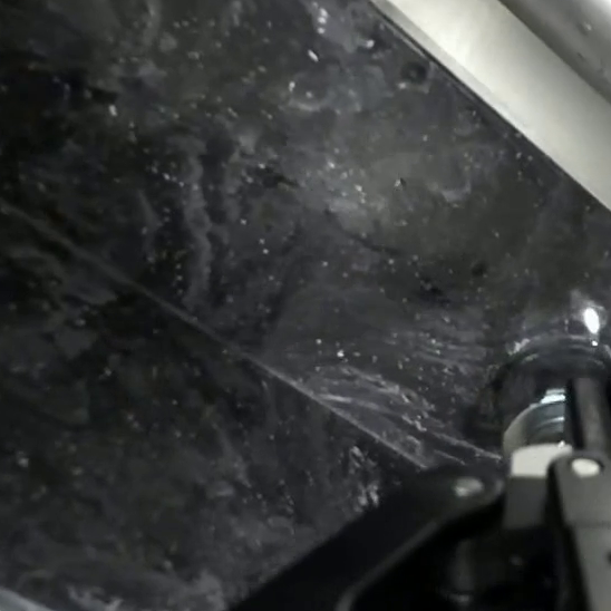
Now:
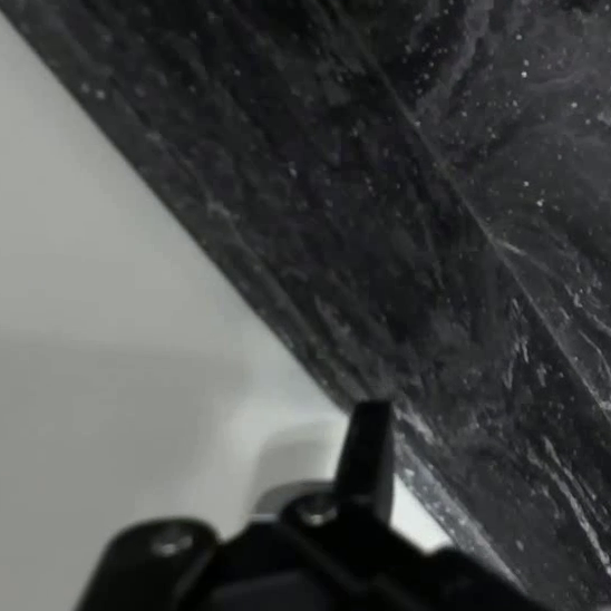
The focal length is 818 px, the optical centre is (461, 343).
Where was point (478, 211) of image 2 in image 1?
[288, 375]
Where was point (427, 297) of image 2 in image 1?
[228, 506]
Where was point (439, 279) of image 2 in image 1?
[244, 478]
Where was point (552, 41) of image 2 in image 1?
[275, 216]
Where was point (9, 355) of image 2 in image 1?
out of view
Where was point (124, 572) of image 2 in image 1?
on the gripper
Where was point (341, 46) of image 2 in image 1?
[80, 282]
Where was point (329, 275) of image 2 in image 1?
[86, 554]
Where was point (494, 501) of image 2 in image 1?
out of view
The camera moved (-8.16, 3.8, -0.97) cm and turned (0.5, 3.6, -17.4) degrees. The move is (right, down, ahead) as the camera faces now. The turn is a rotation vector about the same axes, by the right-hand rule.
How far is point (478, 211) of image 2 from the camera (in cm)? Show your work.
In image 1: (288, 375)
Lens distortion: small
With the camera's turn undone = (288, 375) rotated by (-0.5, -3.6, 17.4) degrees = (231, 321)
Parallax in x = 231 - 478 = -247 px
Pixels from centre = 231 - 461 = -230 px
Depth = (focal length × move right - pixels from centre × move ahead) / parallax = (818 × (-8.16) - (-230) × (-0.97)) / (-247) = (-6674.88 - 223.1) / (-247) = -6897.98 / (-247) = 27.9 cm
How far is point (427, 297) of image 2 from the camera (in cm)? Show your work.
In image 1: (228, 506)
Lens distortion: small
With the camera's turn undone = (228, 506) rotated by (-0.5, -3.6, 17.4) degrees = (131, 430)
Parallax in x = 131 - 427 = -296 px
Pixels from centre = 131 - 461 = -330 px
Depth = (focal length × move right - pixels from centre × move ahead) / parallax = (818 × (-8.16) - (-330) × (-0.97)) / (-296) = (-6674.88 - 320.1) / (-296) = -6994.98 / (-296) = 23.6 cm
